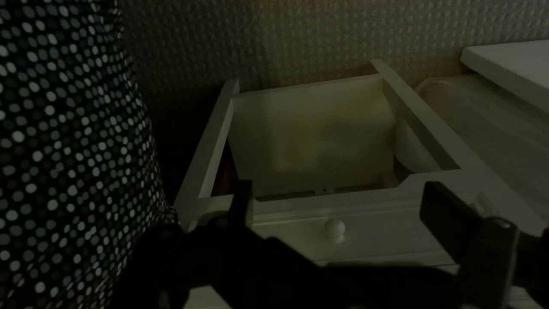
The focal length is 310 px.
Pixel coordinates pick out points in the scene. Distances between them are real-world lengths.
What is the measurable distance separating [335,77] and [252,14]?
0.747 ft

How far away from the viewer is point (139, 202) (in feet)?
0.738

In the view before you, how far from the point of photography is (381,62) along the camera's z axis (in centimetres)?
67.8

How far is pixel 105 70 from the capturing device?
0.195m

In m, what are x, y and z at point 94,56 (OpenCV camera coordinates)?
(-0.107, -0.059, 0.186)

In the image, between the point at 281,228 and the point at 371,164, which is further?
the point at 371,164

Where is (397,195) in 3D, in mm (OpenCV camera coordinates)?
(126, 42, 328)

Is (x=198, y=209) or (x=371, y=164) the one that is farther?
(x=371, y=164)

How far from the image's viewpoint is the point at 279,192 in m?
0.746

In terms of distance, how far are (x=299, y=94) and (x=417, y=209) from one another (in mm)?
374

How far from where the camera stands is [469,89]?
0.606 m

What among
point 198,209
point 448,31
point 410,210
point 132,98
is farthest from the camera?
point 448,31

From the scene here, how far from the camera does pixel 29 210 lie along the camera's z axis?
157 mm

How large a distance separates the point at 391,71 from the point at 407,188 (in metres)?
0.366

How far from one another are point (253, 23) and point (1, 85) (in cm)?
58.1

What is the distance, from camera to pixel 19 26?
0.477 feet

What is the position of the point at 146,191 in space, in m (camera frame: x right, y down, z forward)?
(-0.097, 0.027, 0.235)

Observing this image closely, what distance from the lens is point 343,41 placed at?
68.0 centimetres

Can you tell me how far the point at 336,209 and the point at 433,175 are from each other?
0.118m

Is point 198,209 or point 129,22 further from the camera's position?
point 129,22

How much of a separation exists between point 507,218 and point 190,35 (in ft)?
2.101

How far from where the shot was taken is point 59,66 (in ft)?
0.541

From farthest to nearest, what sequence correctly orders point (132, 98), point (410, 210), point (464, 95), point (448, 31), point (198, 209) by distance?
point (448, 31) → point (464, 95) → point (198, 209) → point (410, 210) → point (132, 98)
